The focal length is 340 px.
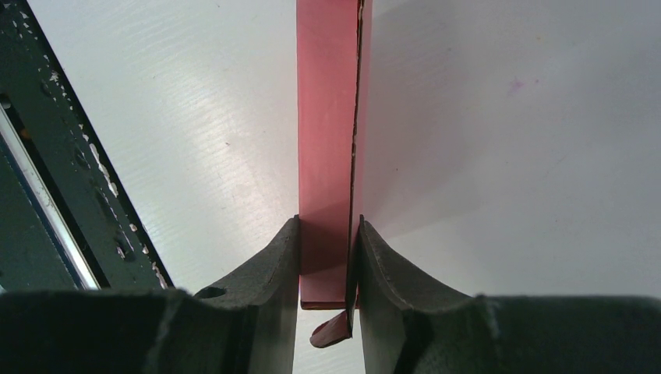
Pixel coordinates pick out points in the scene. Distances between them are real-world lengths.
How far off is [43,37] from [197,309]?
0.918 feet

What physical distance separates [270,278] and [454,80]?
0.170m

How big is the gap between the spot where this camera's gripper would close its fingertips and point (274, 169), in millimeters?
83

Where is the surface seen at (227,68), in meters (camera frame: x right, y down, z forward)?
(-0.067, -0.075, 0.212)

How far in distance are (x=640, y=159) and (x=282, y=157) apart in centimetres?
21.3

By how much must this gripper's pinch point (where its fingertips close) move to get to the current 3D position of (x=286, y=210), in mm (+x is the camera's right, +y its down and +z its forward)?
(-29, -1, 72)

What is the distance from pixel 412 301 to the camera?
6.6 centimetres

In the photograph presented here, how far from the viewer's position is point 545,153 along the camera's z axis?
0.655 ft

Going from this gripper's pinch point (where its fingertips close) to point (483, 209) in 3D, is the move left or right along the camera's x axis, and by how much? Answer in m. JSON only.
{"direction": "right", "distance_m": 0.095}

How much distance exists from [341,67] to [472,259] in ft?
0.502

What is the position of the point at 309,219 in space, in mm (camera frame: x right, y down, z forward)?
(-10, 13, 135)

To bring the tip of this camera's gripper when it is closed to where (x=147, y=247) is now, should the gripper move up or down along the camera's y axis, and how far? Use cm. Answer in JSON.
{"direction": "down", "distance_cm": 2.6}

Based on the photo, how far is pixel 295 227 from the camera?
5.12 inches

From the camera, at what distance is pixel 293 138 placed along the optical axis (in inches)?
8.43

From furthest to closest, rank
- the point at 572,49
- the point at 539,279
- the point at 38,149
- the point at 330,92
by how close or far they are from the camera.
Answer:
the point at 38,149, the point at 539,279, the point at 572,49, the point at 330,92

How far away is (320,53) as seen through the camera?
124mm

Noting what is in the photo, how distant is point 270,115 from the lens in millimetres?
214

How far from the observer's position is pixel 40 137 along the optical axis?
0.231 meters

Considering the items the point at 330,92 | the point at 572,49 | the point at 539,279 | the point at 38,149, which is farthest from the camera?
the point at 38,149

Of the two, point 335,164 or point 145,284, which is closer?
point 335,164

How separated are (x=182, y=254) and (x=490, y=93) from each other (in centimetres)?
22.6

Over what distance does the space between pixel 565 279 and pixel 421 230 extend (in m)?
0.095

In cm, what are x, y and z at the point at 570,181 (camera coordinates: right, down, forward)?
(14.3, -0.4, 20.0)

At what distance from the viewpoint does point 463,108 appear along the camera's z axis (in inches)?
7.91

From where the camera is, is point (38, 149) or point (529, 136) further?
point (38, 149)

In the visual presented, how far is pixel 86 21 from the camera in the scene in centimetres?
21.7

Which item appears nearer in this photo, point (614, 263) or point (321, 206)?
point (321, 206)
